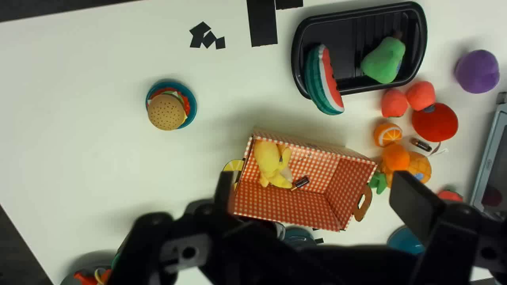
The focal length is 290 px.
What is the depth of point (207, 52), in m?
0.545
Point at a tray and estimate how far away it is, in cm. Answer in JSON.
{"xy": [351, 31], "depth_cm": 54.8}
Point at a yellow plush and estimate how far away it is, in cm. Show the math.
Location: (271, 153)
Opposite edges: (257, 164), (288, 163)
Size in pixels = sqrt((288 - 257)**2 + (164 - 163)**2) = 31 px
True size ~ 6.3 cm
Depth = focal length * true size / size in pixels = 290 * 6.3 / 31 = 58.9 cm
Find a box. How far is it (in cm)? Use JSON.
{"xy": [317, 206], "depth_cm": 67.7}
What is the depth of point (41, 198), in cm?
65.2
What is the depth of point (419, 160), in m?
0.612
